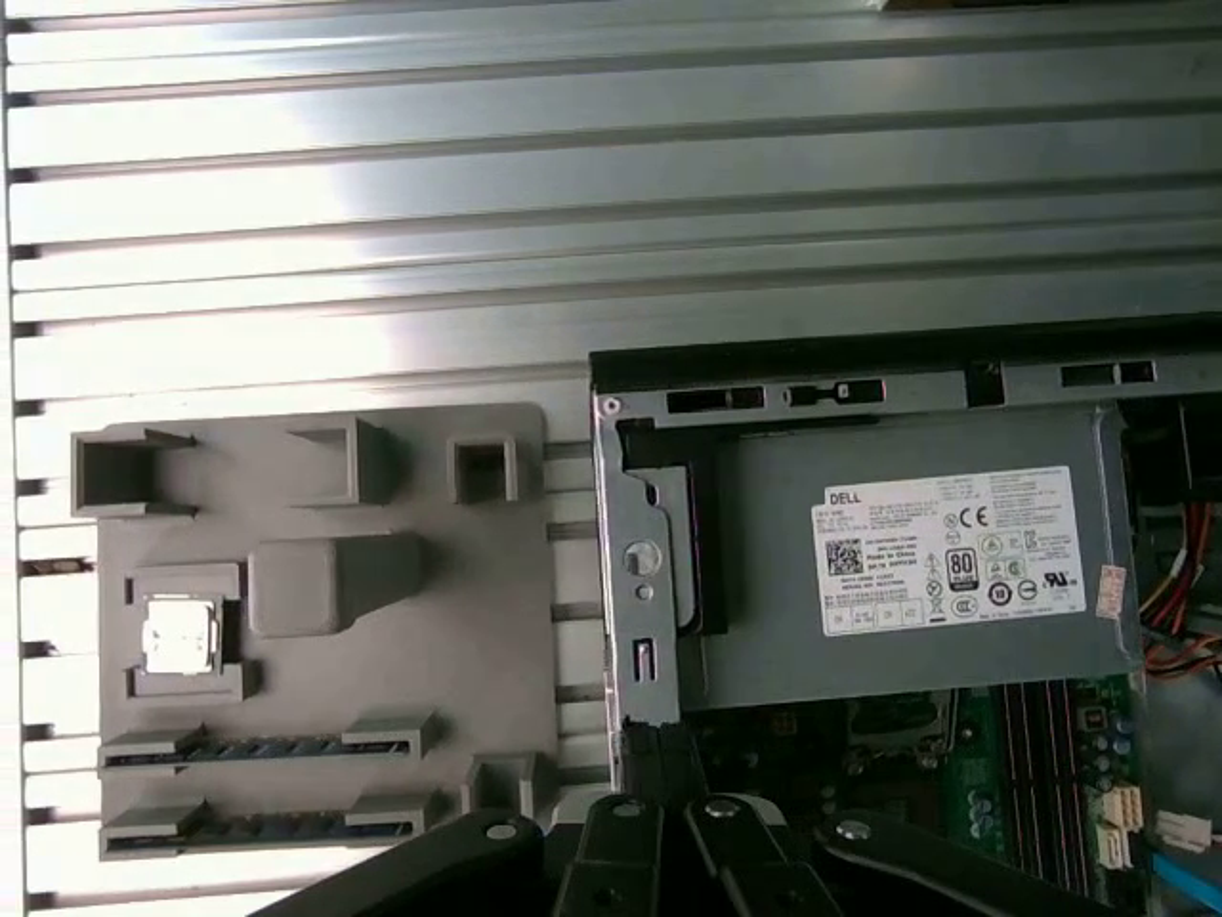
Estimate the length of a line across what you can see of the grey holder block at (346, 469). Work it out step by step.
Physical size: about 3.7 cm
Edges: (342, 423), (350, 505)
Size in the image = sqrt((350 - 342)^2 + (505 - 423)^2) = 82 px
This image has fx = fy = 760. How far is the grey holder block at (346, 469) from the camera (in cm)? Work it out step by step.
Distance = focal length * physical size / size in the image = 760 * 3.7 / 82 = 34.3 cm
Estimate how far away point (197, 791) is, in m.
0.357
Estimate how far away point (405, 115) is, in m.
0.385
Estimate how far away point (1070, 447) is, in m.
0.219
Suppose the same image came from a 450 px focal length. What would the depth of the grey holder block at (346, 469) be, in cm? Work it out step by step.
Distance = focal length * physical size / size in the image = 450 * 3.7 / 82 = 20.3 cm
